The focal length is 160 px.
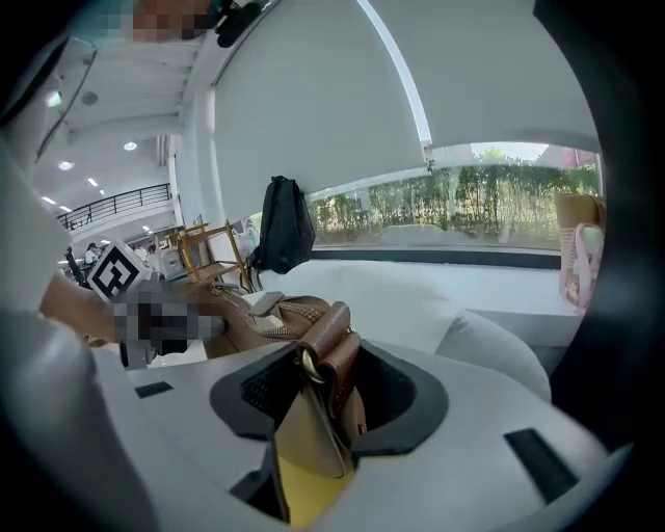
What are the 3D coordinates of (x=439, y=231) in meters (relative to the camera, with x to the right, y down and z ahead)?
(0.460, -0.139, 0.595)

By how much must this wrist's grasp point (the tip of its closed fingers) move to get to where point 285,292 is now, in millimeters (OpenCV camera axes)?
(-129, 32, 335)

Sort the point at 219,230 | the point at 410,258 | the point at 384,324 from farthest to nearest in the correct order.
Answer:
the point at 219,230 > the point at 410,258 > the point at 384,324

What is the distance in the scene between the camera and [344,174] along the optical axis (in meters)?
0.616

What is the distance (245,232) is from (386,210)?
0.954 metres

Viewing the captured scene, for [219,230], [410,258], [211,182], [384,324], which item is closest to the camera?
[384,324]

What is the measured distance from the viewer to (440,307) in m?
0.235

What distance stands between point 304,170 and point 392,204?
17.87 inches

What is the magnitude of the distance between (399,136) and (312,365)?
67.2cm

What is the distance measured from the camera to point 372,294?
0.307 meters

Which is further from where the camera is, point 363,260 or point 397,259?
point 363,260

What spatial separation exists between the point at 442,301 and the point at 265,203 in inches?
34.56

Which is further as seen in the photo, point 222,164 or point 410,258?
point 222,164

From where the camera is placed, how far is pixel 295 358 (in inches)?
3.53

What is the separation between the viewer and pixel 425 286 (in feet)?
0.853

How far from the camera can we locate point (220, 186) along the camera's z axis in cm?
127.0

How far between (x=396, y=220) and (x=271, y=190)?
25.75 inches

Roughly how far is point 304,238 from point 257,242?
18.47 inches

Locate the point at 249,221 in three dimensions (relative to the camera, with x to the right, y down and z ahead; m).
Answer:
(-0.634, -0.321, 1.114)

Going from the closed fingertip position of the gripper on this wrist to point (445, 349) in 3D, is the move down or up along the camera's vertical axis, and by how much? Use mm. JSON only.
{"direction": "down", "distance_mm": 88}

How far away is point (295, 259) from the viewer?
28.77 inches

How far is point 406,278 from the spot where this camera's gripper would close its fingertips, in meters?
0.230

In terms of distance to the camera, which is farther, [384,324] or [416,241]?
[416,241]

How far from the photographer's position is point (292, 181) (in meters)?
0.689

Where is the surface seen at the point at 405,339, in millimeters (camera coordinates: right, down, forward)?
(130, 134, 248)

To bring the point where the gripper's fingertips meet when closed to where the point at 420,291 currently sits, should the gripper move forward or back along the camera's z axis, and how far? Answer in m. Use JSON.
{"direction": "forward", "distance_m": 0.151}

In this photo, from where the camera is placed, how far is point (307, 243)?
2.507 ft
